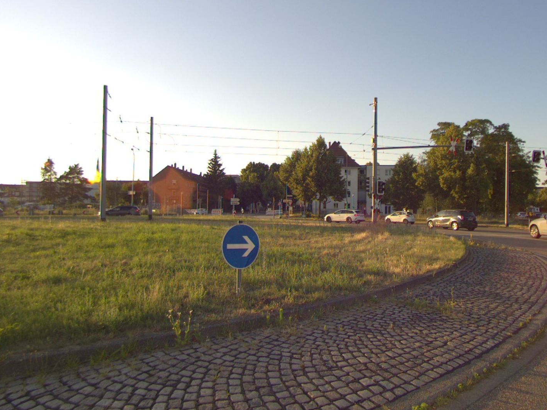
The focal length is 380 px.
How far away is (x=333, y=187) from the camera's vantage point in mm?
56221

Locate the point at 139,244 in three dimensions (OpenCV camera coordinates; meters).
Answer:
(-3.34, 0.95, 9.64)

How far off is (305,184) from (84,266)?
52299mm

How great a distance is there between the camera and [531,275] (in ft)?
25.4

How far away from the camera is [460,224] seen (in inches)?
1143

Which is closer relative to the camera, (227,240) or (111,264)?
(227,240)

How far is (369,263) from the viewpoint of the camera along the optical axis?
730 centimetres

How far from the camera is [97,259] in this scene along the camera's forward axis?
7.40 metres

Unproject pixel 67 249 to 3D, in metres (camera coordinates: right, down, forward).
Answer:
(-4.59, 0.96, 8.64)

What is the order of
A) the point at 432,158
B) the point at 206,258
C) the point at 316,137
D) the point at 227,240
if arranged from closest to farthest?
1. the point at 227,240
2. the point at 206,258
3. the point at 432,158
4. the point at 316,137

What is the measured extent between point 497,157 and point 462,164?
7945 mm

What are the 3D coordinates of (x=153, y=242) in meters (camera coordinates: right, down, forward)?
(-3.07, 0.91, 9.86)

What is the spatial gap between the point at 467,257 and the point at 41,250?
34.1 feet

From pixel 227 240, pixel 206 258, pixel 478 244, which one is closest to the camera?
pixel 227 240

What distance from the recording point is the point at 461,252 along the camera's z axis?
10.4 metres

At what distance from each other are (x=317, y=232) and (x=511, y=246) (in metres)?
7.09

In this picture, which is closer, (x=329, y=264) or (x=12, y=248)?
(x=329, y=264)

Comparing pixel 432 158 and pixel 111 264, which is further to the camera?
pixel 432 158

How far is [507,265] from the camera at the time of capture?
8.89 metres

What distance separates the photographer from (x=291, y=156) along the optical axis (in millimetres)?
69983

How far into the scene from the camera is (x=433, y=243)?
12147 mm

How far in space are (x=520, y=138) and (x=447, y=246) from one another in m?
57.8

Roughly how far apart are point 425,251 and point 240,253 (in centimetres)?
666
